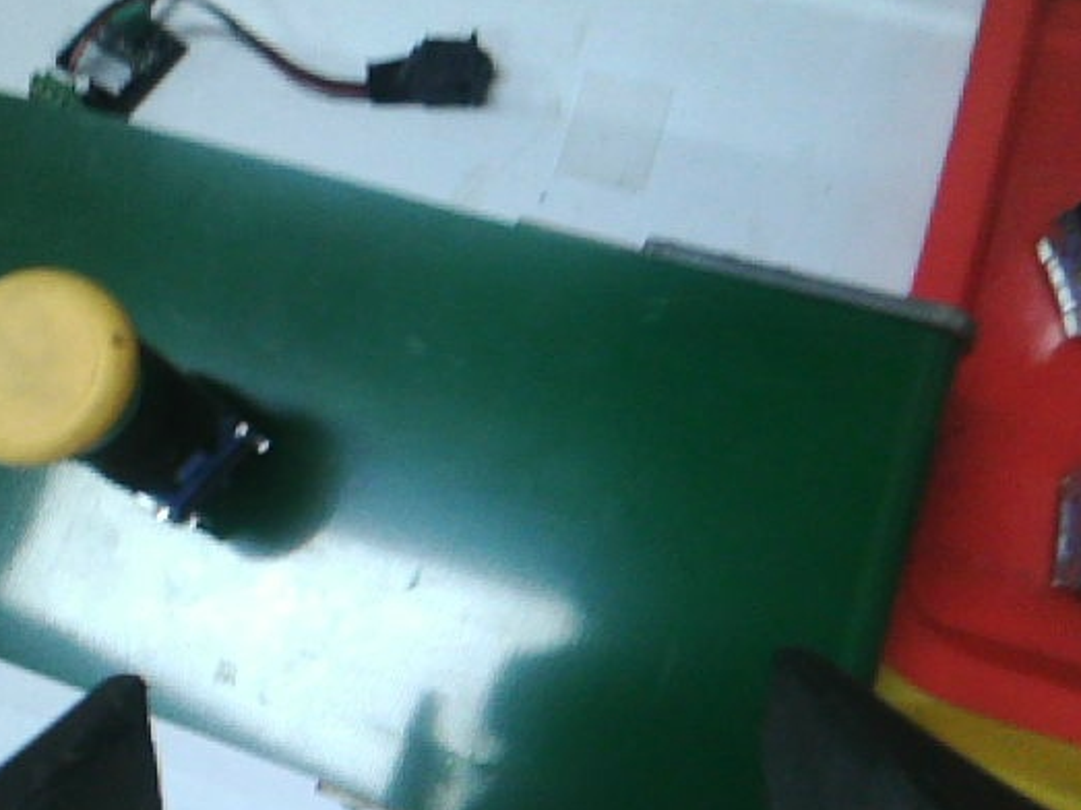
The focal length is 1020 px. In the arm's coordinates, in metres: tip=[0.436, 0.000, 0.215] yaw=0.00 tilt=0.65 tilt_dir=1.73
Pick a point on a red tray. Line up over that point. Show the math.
Red tray: pixel (1007, 647)
Going straight down, the gripper lands at: (535, 749)
Error right in the image: about 0.123 m
Error up in the image: about 0.024 m
Image right, in the arm's axes = (cos(yaw), sin(yaw)) = (cos(0.00), sin(0.00)) = (1.000, 0.000)
Image up, in the arm's axes = (-sin(yaw), cos(yaw)) = (0.000, 1.000)
Move = error right * image right + error up * image up = 0.123 * (1.000, 0.000) + 0.024 * (0.000, 1.000) = (0.123, 0.024) m
Goal = tip + move = (0.436, 0.000) + (0.123, 0.024) = (0.559, 0.024) m
Distance to move = sqrt(0.123^2 + 0.024^2) = 0.125 m
Lined up before the move (within 0.02 m)? 0.125 >= 0.02, so no
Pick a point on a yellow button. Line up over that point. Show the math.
Yellow button: pixel (38, 352)
Going straight down, the gripper lands at: (535, 749)
Error right in the image: about -0.079 m
Error up in the image: about 0.067 m
Image right, in the arm's axes = (cos(yaw), sin(yaw)) = (cos(0.00), sin(0.00)) = (1.000, 0.000)
Image up, in the arm's axes = (-sin(yaw), cos(yaw)) = (0.000, 1.000)
Move = error right * image right + error up * image up = -0.079 * (1.000, 0.000) + 0.067 * (0.000, 1.000) = (-0.079, 0.067) m
Goal = tip + move = (0.436, 0.000) + (-0.079, 0.067) = (0.357, 0.067) m
Distance to move = sqrt((-0.079)^2 + 0.067^2) = 0.104 m
Lined up before the move (within 0.02 m)? 0.104 >= 0.02, so no
